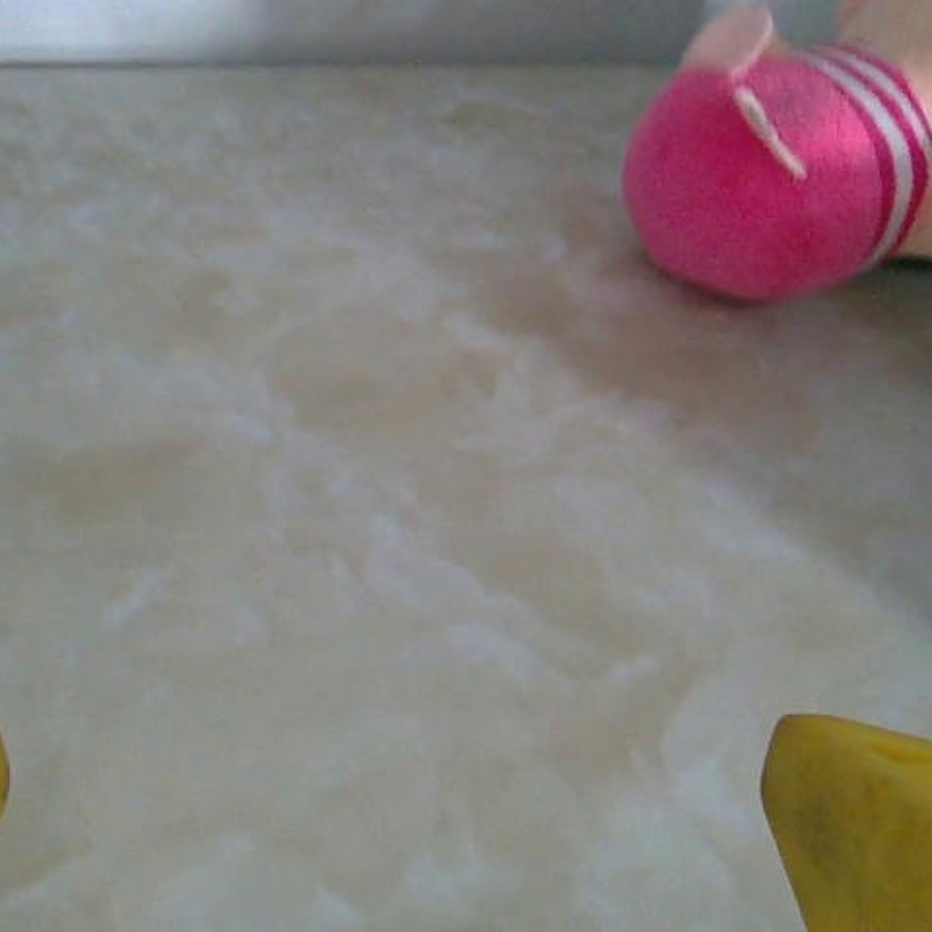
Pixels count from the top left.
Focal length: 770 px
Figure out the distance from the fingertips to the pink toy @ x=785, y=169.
about 0.207 metres
